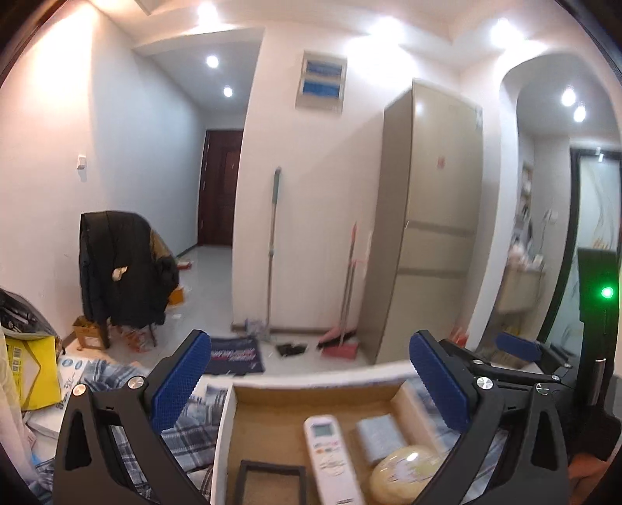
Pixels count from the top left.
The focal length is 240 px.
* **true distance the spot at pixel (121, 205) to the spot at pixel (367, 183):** 218 centimetres
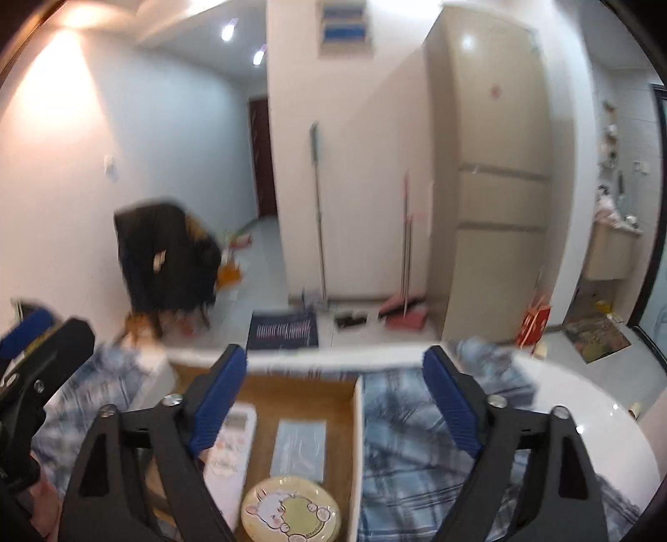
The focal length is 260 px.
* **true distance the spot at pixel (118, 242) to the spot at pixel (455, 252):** 176 centimetres
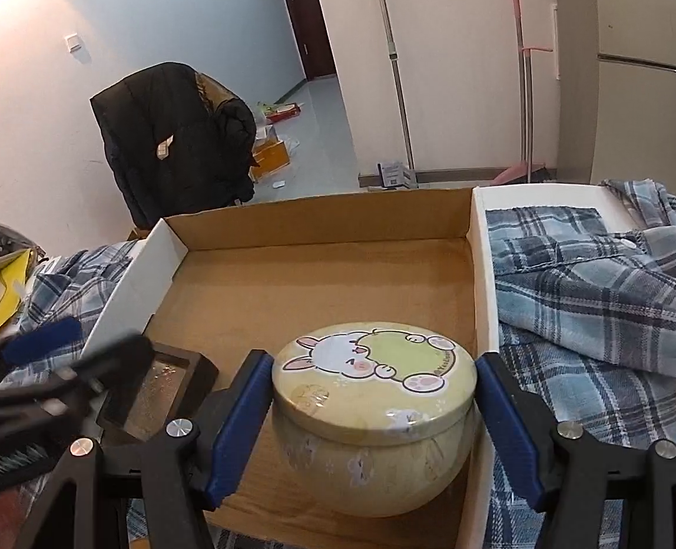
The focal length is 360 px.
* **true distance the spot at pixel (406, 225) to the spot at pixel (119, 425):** 23 centimetres
